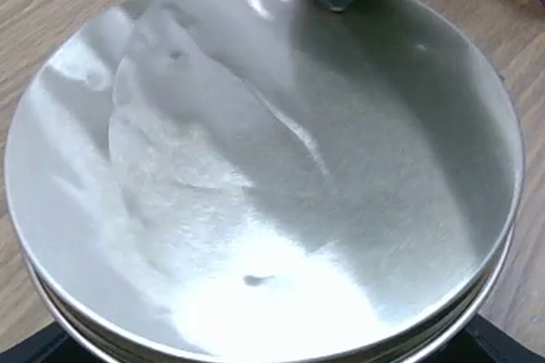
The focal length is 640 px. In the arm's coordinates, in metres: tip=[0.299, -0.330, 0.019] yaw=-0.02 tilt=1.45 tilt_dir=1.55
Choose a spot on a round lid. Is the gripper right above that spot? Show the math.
Round lid: at (258, 177)
Spot straight below the gripper: (277, 314)
Gap right in the picture ≈ -0.001 m
Gap up in the picture ≈ -0.007 m (measured in the arm's xy plane; from this camera angle, the point appears above the landing spot)
Picture right, in the arm's axes = (cos(yaw), sin(yaw)) = (cos(-0.02), sin(-0.02)) = (1.000, -0.020)
Picture up, in the arm's axes = (-sin(yaw), cos(yaw)) = (0.020, 1.000)
Move = gap right × picture right + gap up × picture up = -0.001 × (1.000, -0.020) + (-0.007) × (0.020, 1.000) = (-0.001, -0.007) m
Target = tip + move = (0.299, -0.330) + (-0.001, -0.007) = (0.298, -0.337) m
Length of the move = √((-0.001)² + (-0.007)²) = 0.007 m
Lined up (within 0.02 m)? 0.007 < 0.02, so yes
